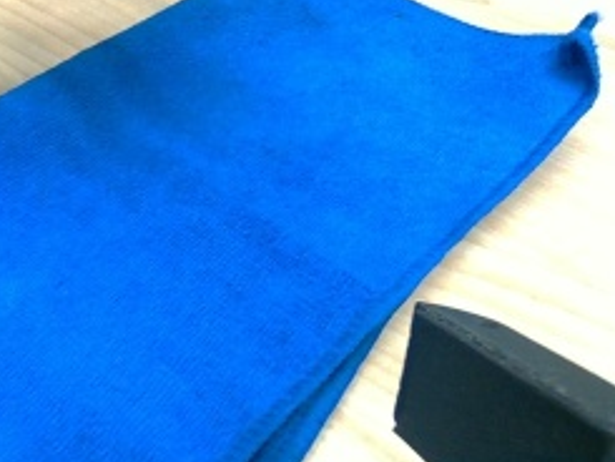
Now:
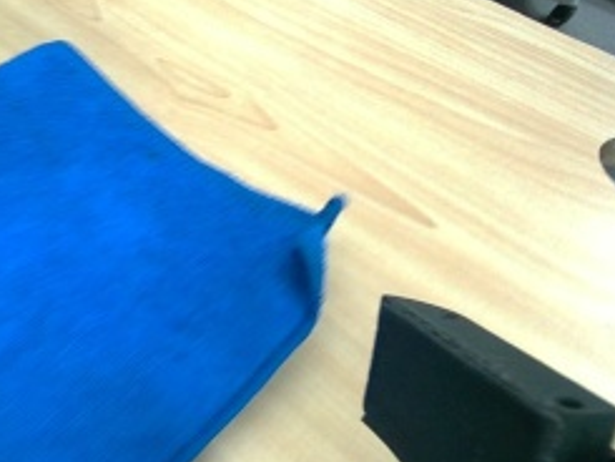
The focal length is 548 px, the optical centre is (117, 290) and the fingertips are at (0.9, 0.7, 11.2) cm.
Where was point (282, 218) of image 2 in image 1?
[535, 42]
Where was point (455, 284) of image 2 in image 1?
out of view
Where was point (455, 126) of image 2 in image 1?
out of view
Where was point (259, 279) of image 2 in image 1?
[529, 82]
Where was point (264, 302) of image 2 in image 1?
[537, 97]
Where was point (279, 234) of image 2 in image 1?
[537, 52]
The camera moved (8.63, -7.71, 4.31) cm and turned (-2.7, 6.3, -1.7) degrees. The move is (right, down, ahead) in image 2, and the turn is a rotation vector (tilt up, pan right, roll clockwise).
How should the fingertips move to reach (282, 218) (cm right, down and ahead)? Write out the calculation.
Match in image 1: (535, 42)
Lens distortion: small
Without the rotation = (535, 42) rotated by (2.7, -6.3, 1.7) degrees = (461, 41)
Shift in x = 461 - 282 = 179 px
Pixels from centre = 461 - 117 = 344 px
Depth = (focal length · move right - pixels from centre · move ahead) / shift = (548 · 8.63 - 344 · 4.31) / 179 = (4729.24 - 1482.64) / 179 = 3246.6 / 179 = 18.1 cm
Right of the camera = (x - centre x) · depth / focal length = (282 - 117) · 18.1 / 548 = 5.4 cm
Down from the camera = (y - centre y) · depth / focal length = (218 - 290) · 18.1 / 548 = -2.4 cm
From the fingertips = (right, down, depth) - fingertips = (5.4, -2.4, 18.1) - (0.9, 0.7, 11.2) = (4.5, -3.1, 6.9) cm
Between the fingers? no
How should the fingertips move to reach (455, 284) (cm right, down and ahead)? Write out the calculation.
Match in image 1: out of view, so can't triangulate
Depth ≈ 19.0 cm
Right of the camera ≈ 11.9 cm
Down from the camera ≈ -0.2 cm
From the fingertips = (right, down, depth) - fingertips = (11.9, -0.2, 19.0) - (0.9, 0.7, 11.2) = (11.0, -0.9, 7.8) cm
Between the fingers? no
